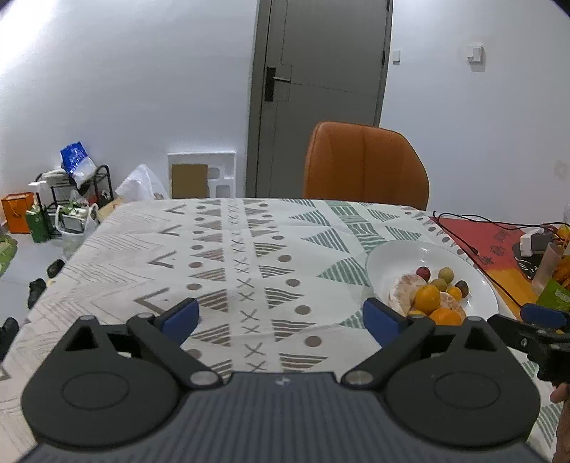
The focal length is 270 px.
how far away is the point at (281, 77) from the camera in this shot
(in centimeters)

145.1

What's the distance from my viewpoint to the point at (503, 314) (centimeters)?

28.6

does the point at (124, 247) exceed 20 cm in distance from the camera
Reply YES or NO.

YES

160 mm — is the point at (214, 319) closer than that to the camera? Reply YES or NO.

NO

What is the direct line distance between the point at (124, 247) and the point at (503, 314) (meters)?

0.608

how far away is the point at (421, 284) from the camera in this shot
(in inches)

12.9

